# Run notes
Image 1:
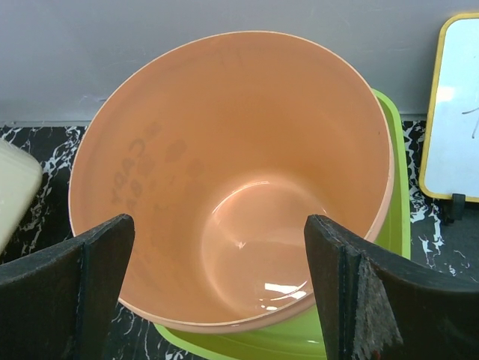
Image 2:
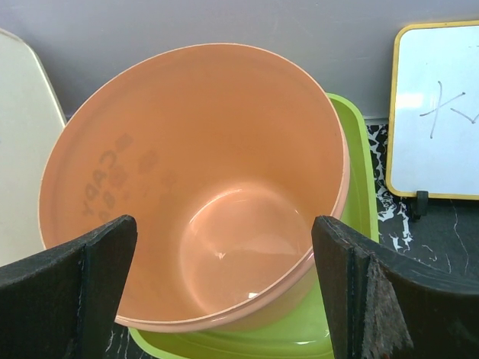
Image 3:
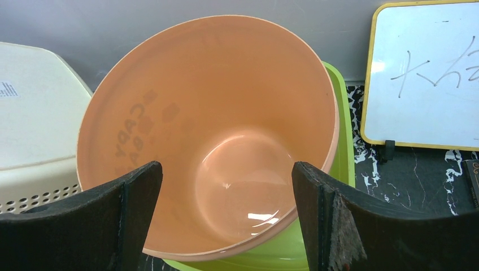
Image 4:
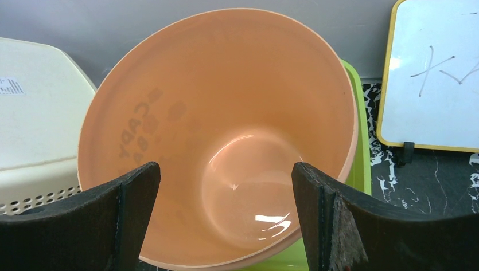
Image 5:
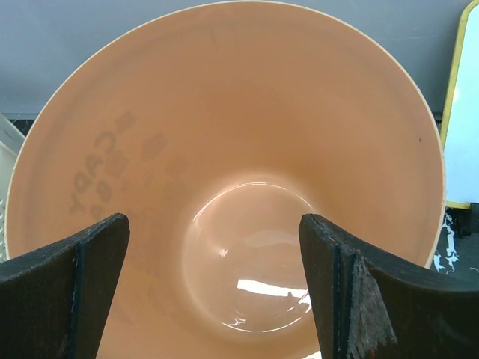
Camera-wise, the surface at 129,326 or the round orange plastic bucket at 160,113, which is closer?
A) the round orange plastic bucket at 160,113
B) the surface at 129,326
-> B) the surface at 129,326
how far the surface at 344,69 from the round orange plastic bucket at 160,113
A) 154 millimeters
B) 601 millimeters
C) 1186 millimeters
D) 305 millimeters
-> A) 154 millimeters
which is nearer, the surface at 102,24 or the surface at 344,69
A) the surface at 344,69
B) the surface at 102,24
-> A) the surface at 344,69
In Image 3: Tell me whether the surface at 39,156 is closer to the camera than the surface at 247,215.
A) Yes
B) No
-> A) Yes
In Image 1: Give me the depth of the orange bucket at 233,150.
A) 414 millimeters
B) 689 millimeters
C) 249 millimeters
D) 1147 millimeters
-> A) 414 millimeters
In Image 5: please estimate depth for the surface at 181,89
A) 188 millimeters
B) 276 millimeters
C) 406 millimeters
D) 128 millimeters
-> B) 276 millimeters
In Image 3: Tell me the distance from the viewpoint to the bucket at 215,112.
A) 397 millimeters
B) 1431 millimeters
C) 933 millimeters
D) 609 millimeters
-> A) 397 millimeters
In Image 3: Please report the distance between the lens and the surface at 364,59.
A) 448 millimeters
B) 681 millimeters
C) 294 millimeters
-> A) 448 millimeters
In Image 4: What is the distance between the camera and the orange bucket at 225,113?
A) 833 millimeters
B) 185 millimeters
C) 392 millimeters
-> C) 392 millimeters
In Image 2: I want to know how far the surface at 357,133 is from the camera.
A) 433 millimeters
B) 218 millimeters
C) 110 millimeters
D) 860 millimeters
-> A) 433 millimeters
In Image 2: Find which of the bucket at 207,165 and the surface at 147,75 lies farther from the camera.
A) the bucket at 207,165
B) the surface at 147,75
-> A) the bucket at 207,165
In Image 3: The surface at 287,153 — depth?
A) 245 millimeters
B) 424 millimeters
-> B) 424 millimeters
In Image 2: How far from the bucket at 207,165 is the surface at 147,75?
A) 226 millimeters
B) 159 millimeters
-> B) 159 millimeters
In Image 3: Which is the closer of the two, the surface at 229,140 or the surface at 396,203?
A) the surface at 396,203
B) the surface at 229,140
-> A) the surface at 396,203
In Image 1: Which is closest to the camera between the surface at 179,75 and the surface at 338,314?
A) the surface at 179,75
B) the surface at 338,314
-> B) the surface at 338,314
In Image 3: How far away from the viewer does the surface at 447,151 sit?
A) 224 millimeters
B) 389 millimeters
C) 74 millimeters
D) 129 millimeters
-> B) 389 millimeters
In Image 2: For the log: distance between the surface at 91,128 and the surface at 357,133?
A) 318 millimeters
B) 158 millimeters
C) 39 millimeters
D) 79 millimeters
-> A) 318 millimeters
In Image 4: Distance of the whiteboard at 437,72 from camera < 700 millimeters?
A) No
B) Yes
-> B) Yes
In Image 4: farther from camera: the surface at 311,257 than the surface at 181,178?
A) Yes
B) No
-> B) No
